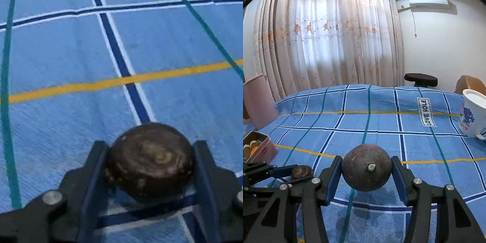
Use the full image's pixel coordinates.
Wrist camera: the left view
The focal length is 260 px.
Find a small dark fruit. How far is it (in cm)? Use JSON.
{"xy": [151, 165], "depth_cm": 10.2}
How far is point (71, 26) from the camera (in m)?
0.19
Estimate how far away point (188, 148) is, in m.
0.11
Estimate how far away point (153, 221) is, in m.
0.11
